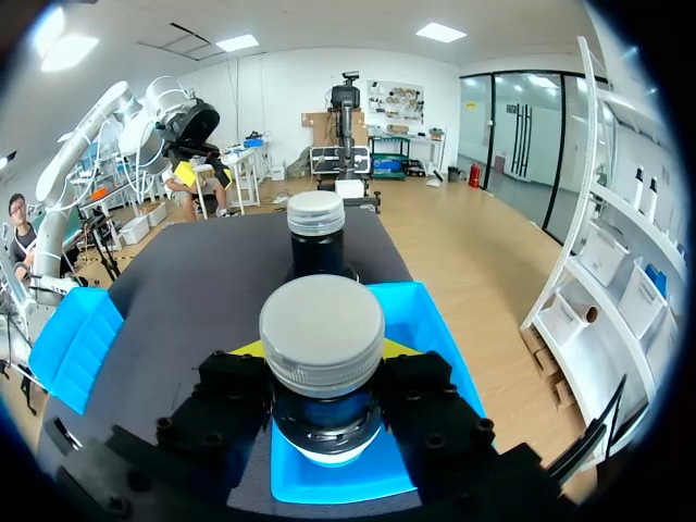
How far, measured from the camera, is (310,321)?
2.51 inches

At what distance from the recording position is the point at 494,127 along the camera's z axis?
9.069 feet

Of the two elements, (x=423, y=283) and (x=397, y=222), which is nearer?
(x=423, y=283)

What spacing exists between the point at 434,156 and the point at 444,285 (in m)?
3.487

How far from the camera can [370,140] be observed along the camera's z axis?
3.468 m

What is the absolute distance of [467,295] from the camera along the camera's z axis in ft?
4.524

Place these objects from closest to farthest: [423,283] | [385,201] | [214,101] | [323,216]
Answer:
[323,216] < [423,283] < [385,201] < [214,101]

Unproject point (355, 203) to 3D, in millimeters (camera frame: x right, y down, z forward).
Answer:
(218, -534, 2419)

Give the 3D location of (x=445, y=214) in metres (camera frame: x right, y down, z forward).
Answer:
(1.289, -0.455, 2.440)

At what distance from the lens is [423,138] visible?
12.043 feet

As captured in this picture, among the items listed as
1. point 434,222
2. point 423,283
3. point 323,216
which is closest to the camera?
point 323,216

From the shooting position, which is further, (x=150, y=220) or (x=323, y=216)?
(x=150, y=220)

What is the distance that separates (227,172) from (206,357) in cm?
32.7

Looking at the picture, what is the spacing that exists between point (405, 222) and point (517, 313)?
4.749 ft

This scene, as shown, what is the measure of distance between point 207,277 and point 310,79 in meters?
4.181

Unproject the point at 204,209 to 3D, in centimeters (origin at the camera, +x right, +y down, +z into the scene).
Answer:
(-131.0, -45.0, 203.6)

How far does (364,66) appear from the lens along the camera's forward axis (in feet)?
10.113

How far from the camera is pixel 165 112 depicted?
298 millimetres

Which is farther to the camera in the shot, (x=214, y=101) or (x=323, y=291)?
(x=214, y=101)

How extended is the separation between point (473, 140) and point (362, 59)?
2.549m

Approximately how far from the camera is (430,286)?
1491 mm

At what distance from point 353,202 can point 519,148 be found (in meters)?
2.795

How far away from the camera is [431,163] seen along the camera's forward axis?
3.933 meters
